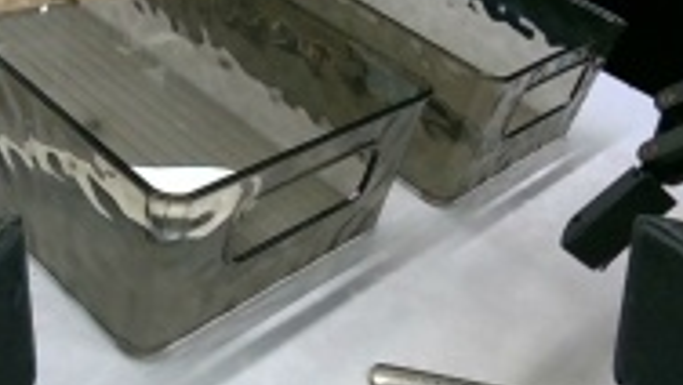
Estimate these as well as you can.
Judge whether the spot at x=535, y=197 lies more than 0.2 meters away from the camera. yes
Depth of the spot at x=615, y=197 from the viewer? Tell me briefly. Around 0.30 meters.
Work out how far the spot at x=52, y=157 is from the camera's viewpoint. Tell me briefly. It's roughly 0.26 meters from the lens.
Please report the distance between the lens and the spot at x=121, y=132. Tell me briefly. Estimated at 0.38 meters.
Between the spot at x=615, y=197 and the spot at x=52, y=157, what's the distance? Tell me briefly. They're about 0.20 meters apart.
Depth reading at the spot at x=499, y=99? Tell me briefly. Roughly 0.38 meters from the viewpoint.
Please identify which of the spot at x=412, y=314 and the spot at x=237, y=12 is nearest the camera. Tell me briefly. Looks like the spot at x=412, y=314.
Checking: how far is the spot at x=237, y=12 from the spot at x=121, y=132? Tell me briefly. approx 0.08 meters
